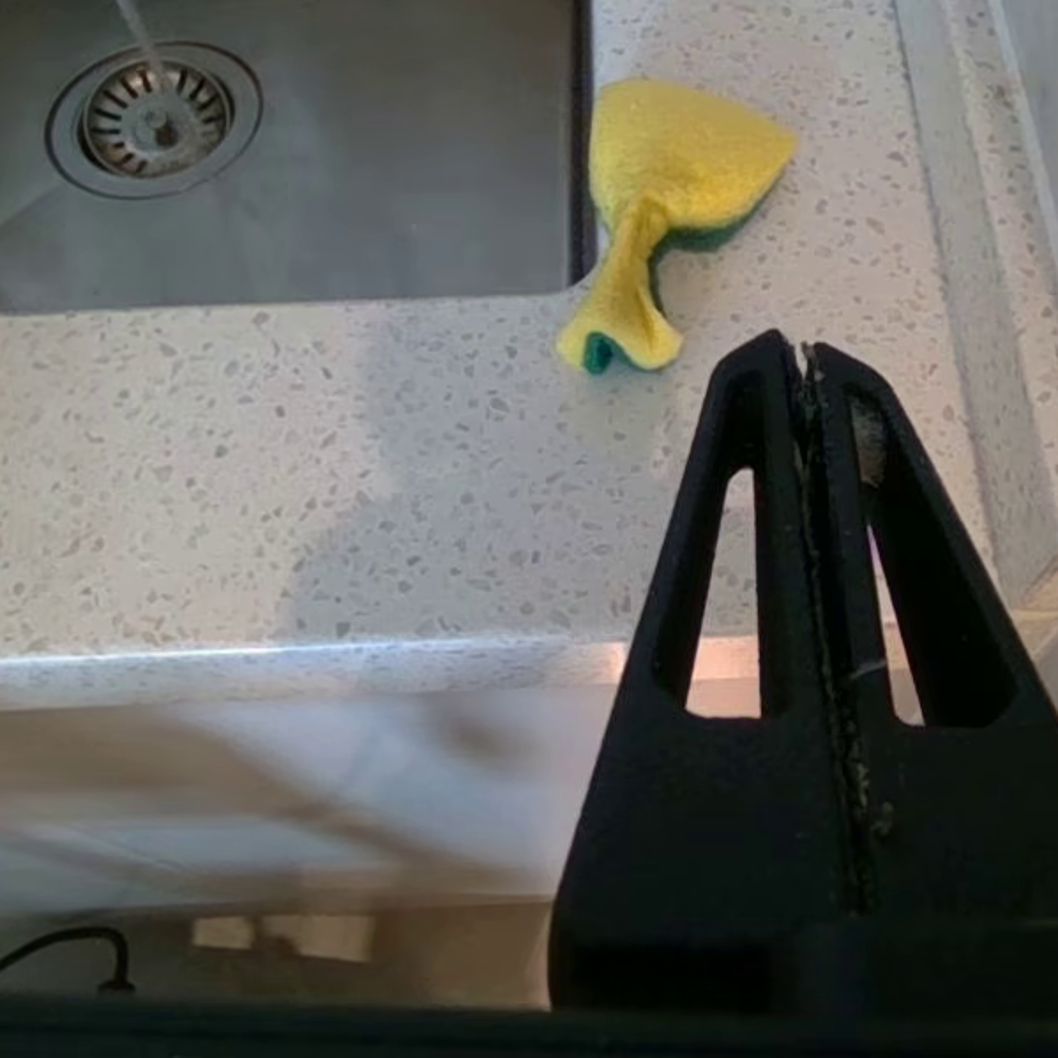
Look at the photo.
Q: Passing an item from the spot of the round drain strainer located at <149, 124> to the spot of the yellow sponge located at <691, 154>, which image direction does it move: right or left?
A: right
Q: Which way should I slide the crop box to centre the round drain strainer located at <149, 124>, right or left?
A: left
